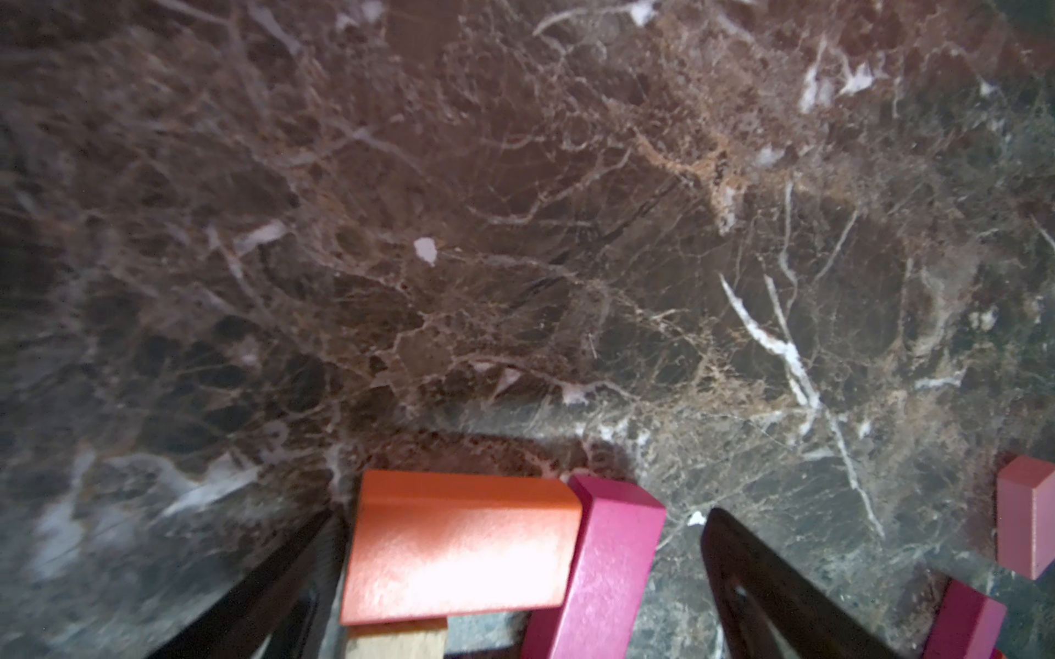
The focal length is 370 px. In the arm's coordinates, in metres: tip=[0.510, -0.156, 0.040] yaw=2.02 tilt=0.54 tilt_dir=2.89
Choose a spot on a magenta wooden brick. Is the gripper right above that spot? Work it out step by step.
Magenta wooden brick: pixel (584, 630)
Going straight down, the gripper lands at: (514, 521)
Offset right in the image: about 0.023 m
Offset up in the image: about -0.037 m
Image right, in the arm's axes = (cos(yaw), sin(yaw)) = (cos(2.02), sin(2.02)) = (-0.434, 0.901)
Image up, in the arm's axes = (-sin(yaw), cos(yaw)) = (-0.901, -0.434)
Move = offset right * image right + offset up * image up = 0.023 * (-0.434, 0.901) + (-0.037) * (-0.901, -0.434) = (0.023, 0.037) m
Goal = tip + move = (0.510, -0.156) + (0.023, 0.037) = (0.533, -0.119) m
Length of the move = sqrt(0.023^2 + 0.037^2) = 0.044 m
Lined up (within 0.02 m)? 0.044 >= 0.02, so no
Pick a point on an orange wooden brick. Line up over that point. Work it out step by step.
Orange wooden brick: pixel (463, 545)
Going straight down, the gripper lands at: (514, 521)
Offset right in the image: about -0.013 m
Offset up in the image: about -0.004 m
Image right, in the arm's axes = (cos(yaw), sin(yaw)) = (cos(2.02), sin(2.02)) = (-0.434, 0.901)
Image up, in the arm's axes = (-sin(yaw), cos(yaw)) = (-0.901, -0.434)
Move = offset right * image right + offset up * image up = -0.013 * (-0.434, 0.901) + (-0.004) * (-0.901, -0.434) = (0.009, -0.010) m
Goal = tip + move = (0.510, -0.156) + (0.009, -0.010) = (0.519, -0.166) m
Length of the move = sqrt(0.009^2 + (-0.010)^2) = 0.013 m
Already lined up (within 0.02 m)? 0.013 < 0.02, so yes
